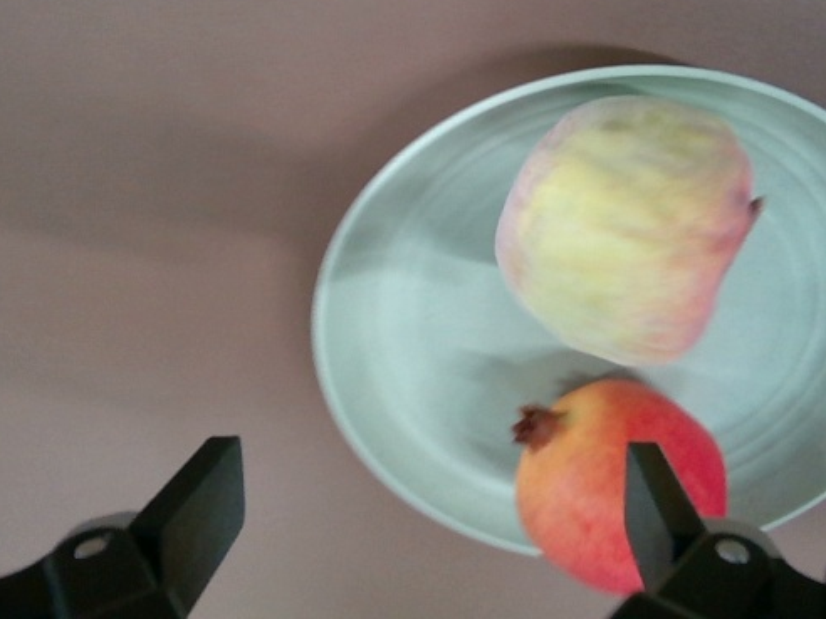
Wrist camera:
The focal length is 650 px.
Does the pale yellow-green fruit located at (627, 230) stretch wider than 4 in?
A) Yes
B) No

B) No

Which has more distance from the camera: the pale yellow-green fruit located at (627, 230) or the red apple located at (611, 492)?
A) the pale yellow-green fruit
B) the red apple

B) the red apple

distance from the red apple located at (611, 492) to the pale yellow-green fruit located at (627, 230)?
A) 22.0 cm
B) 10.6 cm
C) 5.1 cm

B) 10.6 cm

